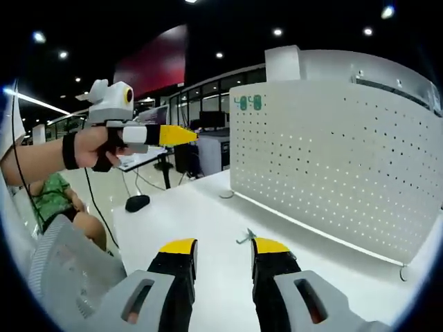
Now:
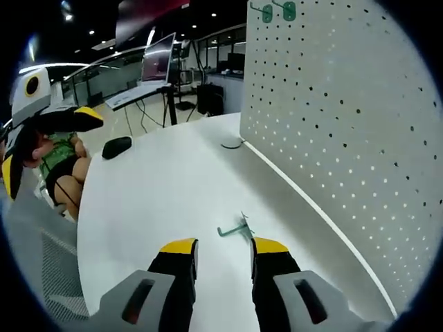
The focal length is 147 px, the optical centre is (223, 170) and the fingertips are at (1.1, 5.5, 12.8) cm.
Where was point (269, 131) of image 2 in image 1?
[252, 182]
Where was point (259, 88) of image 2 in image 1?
[242, 156]
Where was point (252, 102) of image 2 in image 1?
[237, 165]
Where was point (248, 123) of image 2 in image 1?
[236, 179]
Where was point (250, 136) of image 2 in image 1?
[239, 188]
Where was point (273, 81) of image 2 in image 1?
[250, 151]
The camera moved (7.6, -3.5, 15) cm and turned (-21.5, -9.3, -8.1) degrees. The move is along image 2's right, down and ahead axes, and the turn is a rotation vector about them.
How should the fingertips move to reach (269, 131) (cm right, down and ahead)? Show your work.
Match in image 1: (252, 182)
Lens distortion: too large to triangulate
Depth by eye ≈ 27.2 cm
Right of the camera ≈ 9.0 cm
Down from the camera ≈ -7.9 cm
Offset = (right, down, depth) − fingertips = (9.0, -7.9, 27.2) − (1.1, 5.5, 12.8) = (7.9, -13.4, 14.4) cm
Between the fingers? no
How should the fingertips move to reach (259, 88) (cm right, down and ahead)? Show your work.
Match in image 1: (242, 156)
Lens distortion: too large to triangulate
Depth by eye ≈ 24.9 cm
Right of the camera ≈ 7.1 cm
Down from the camera ≈ -16.1 cm
Offset = (right, down, depth) − fingertips = (7.1, -16.1, 24.9) − (1.1, 5.5, 12.8) = (6.0, -21.6, 12.1) cm
Between the fingers? no
